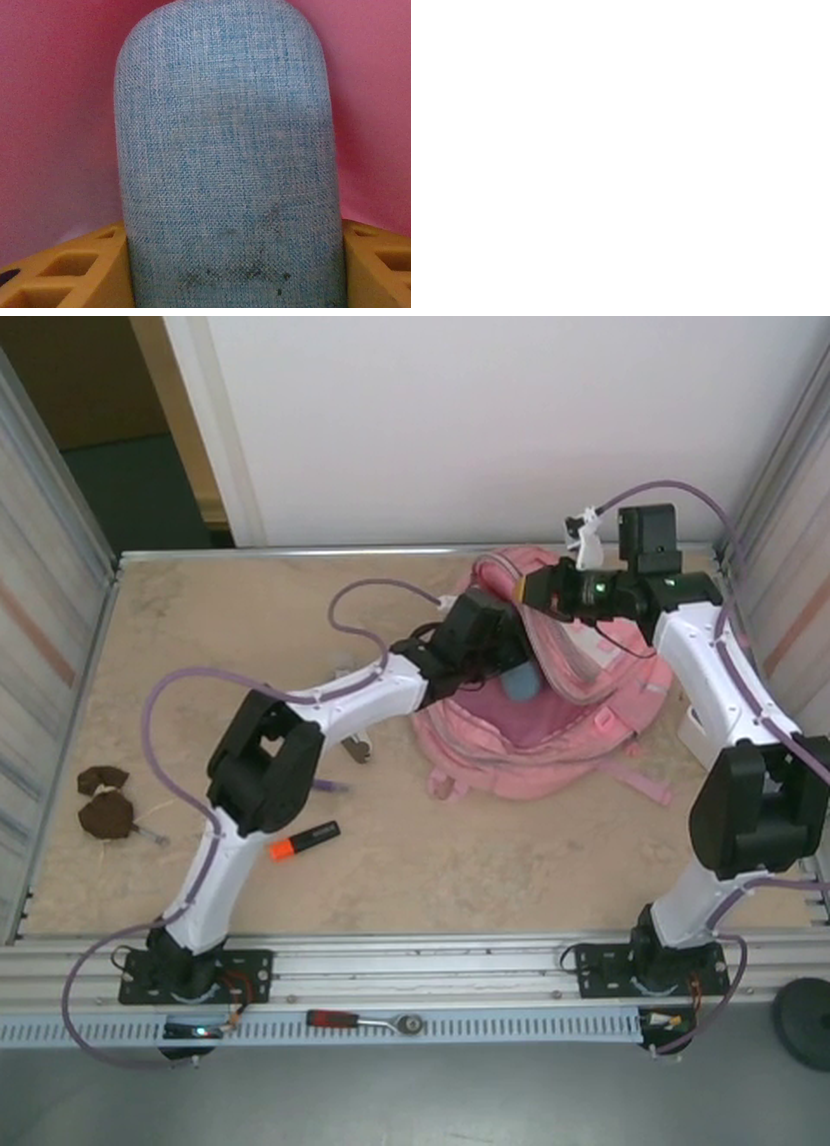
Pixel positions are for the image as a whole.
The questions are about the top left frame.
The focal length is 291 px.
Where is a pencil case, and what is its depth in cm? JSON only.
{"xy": [226, 145], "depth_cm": 6.6}
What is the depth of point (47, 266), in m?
0.07
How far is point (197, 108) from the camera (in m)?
0.07
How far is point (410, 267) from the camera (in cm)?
6.3
